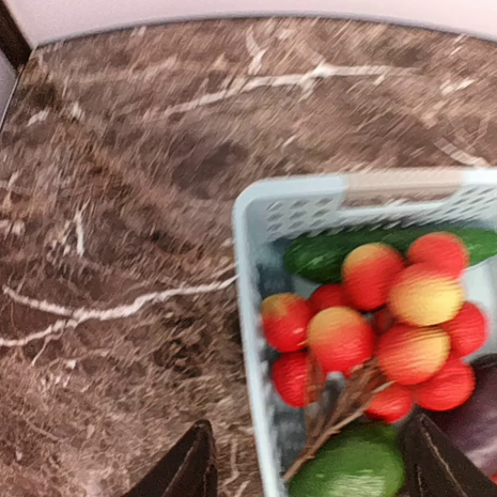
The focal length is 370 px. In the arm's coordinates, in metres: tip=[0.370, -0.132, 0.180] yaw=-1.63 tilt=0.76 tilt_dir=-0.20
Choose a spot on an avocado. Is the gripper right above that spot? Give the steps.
Avocado: pixel (359, 464)
Where the gripper would land: (284, 395)
Gap right in the image ≈ 0.042 m
Gap up in the image ≈ -0.042 m
Image right, in the arm's axes = (cos(yaw), sin(yaw)) = (cos(-1.63), sin(-1.63)) = (-0.059, -0.998)
Image up, in the arm's axes = (-sin(yaw), cos(yaw)) = (0.998, -0.059)
Move = gap right * image right + gap up * image up = 0.042 * (-0.059, -0.998) + (-0.042) * (0.998, -0.059) = (-0.044, -0.039) m
Goal = tip + move = (0.370, -0.132) + (-0.044, -0.039) = (0.326, -0.171) m
Distance to move = sqrt((-0.044)^2 + (-0.039)^2) = 0.059 m
Lined up (within 0.02 m)? 0.059 >= 0.02, so no
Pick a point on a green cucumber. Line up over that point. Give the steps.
Green cucumber: pixel (316, 257)
Where the gripper would land: (284, 395)
Gap right in the image ≈ 0.022 m
Gap up in the image ≈ 0.090 m
Image right, in the arm's axes = (cos(yaw), sin(yaw)) = (cos(-1.63), sin(-1.63)) = (-0.059, -0.998)
Image up, in the arm's axes = (-sin(yaw), cos(yaw)) = (0.998, -0.059)
Move = gap right * image right + gap up * image up = 0.022 * (-0.059, -0.998) + 0.090 * (0.998, -0.059) = (0.089, -0.027) m
Goal = tip + move = (0.370, -0.132) + (0.089, -0.027) = (0.459, -0.159) m
Distance to move = sqrt(0.089^2 + (-0.027)^2) = 0.093 m
Lined up before moving (within 0.02 m)? 0.093 >= 0.02, so no
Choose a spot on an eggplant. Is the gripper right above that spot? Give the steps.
Eggplant: pixel (495, 424)
Where the gripper would land: (284, 395)
Gap right in the image ≈ 0.128 m
Gap up in the image ≈ -0.027 m
Image right, in the arm's axes = (cos(yaw), sin(yaw)) = (cos(-1.63), sin(-1.63)) = (-0.059, -0.998)
Image up, in the arm's axes = (-sin(yaw), cos(yaw)) = (0.998, -0.059)
Move = gap right * image right + gap up * image up = 0.128 * (-0.059, -0.998) + (-0.027) * (0.998, -0.059) = (-0.034, -0.126) m
Goal = tip + move = (0.370, -0.132) + (-0.034, -0.126) = (0.336, -0.258) m
Distance to move = sqrt((-0.034)^2 + (-0.126)^2) = 0.131 m
Lined up (within 0.02 m)? 0.131 >= 0.02, so no
